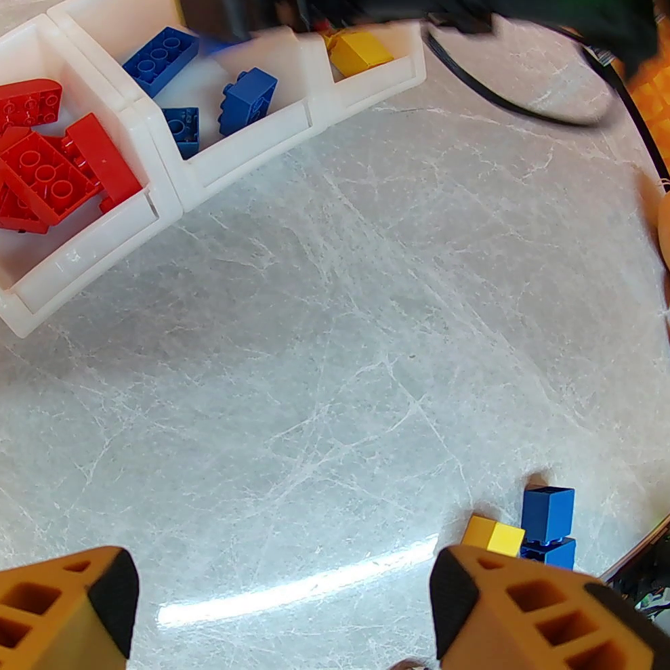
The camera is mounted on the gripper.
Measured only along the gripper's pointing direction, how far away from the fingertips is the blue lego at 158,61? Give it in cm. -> roughly 28.3 cm
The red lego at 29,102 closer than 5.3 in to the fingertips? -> no
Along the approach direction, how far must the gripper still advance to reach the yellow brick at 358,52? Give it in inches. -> roughly 12.3 in
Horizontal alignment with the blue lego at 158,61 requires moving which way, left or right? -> left
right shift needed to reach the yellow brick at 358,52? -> yes
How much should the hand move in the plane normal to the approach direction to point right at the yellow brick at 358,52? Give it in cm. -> 8.7 cm to the right and 14.9 cm up
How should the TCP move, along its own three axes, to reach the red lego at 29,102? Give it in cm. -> 15.3 cm to the left, 11.7 cm up and 23.7 cm forward
